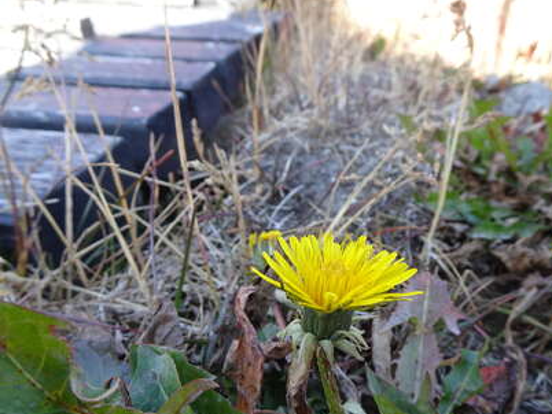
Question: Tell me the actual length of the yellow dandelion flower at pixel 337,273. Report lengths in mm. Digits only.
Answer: 39

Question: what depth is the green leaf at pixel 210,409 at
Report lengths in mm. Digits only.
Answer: 205

